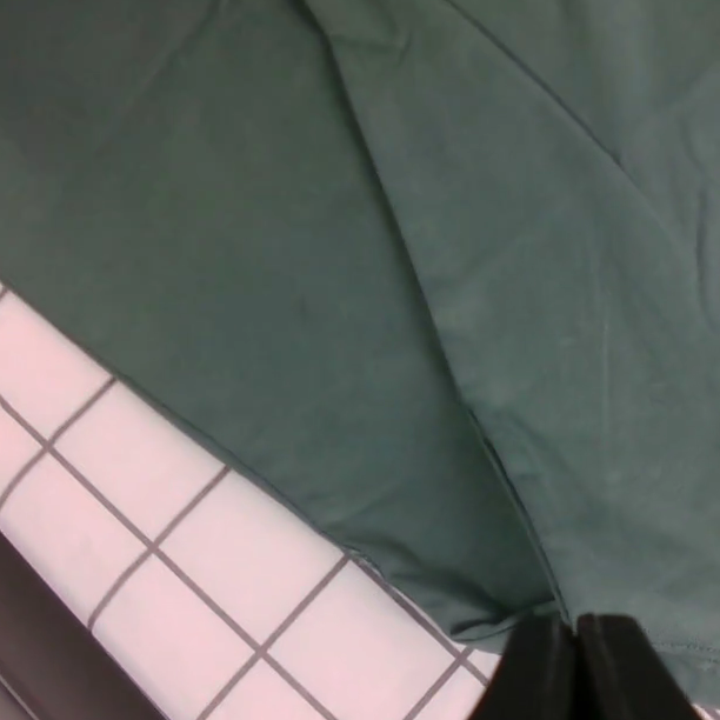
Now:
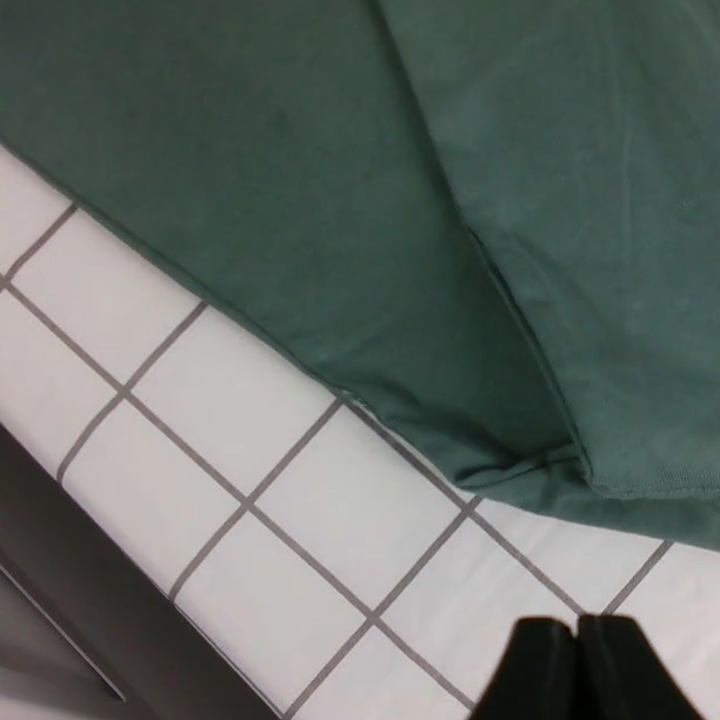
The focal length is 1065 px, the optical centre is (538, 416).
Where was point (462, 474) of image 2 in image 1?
[457, 628]
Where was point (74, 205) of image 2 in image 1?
[114, 379]
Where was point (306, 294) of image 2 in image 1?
[319, 462]
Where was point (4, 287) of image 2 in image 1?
[47, 451]
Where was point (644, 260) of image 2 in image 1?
[619, 437]
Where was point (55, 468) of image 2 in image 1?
[87, 617]
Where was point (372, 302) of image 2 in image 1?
[378, 470]
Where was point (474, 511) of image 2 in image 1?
[467, 660]
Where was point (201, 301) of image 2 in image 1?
[225, 466]
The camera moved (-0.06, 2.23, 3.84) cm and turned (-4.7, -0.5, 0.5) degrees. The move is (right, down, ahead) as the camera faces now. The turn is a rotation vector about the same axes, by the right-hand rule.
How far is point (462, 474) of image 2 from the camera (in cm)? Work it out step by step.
In image 1: (457, 628)
Lens distortion: small
Corrected for the turn = (457, 628) rotated by (4.7, 0.5, -0.5) degrees = (469, 539)
Disparity in y = 539 - 474 = 65 px
Pixels from centre = 539 - 416 = 123 px
Depth = (focal length * move down - pixels from centre * move ahead) / disparity = (1065 * 2.23 - 123 * 3.84) / 65 = (2374.95 - 472.32) / 65 = 1902.63 / 65 = 29.3 cm
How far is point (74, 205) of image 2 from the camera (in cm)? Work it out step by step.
In image 1: (114, 379)
Lens distortion: small
Corrected for the turn = (114, 379) rotated by (4.7, 0.5, -0.5) degrees = (122, 295)
Disparity in y = 295 - 205 = 90 px
Pixels from centre = 295 - 416 = -121 px
Depth = (focal length * move down - pixels from centre * move ahead) / disparity = (1065 * 2.23 - (-121) * 3.84) / 90 = (2374.95 - (-464.64)) / 90 = 2839.59 / 90 = 31.6 cm
